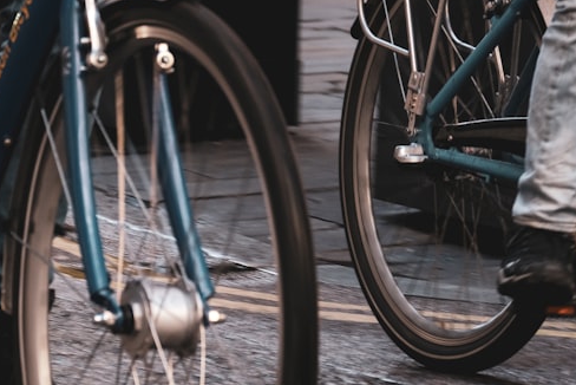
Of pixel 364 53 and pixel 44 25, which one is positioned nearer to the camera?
pixel 44 25

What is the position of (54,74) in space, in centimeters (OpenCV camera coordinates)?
(-33, -16, 466)

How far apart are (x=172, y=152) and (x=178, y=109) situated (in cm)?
6

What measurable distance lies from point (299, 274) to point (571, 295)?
2.51 metres

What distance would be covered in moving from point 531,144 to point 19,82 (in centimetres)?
188

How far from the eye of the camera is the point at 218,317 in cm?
429

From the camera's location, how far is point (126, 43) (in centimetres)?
446

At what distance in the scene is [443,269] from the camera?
771cm

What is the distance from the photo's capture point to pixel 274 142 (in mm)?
4089

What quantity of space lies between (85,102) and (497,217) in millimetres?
2919

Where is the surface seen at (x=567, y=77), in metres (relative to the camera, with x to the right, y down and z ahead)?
(0.54, -0.22, 6.43)

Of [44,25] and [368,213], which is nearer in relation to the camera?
[44,25]

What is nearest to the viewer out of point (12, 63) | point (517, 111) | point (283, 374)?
point (283, 374)

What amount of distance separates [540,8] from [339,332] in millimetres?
1485

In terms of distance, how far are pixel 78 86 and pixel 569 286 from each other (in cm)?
216

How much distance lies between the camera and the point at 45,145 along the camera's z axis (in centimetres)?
469

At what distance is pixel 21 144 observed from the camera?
495 centimetres

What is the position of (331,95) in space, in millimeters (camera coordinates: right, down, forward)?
(190, -431, 14717)

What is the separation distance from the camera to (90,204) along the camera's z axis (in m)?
4.51

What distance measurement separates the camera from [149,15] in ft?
14.3

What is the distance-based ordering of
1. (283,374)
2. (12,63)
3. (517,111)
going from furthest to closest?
(517,111)
(12,63)
(283,374)

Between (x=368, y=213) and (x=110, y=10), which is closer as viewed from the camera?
(x=110, y=10)

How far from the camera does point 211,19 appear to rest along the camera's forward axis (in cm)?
422
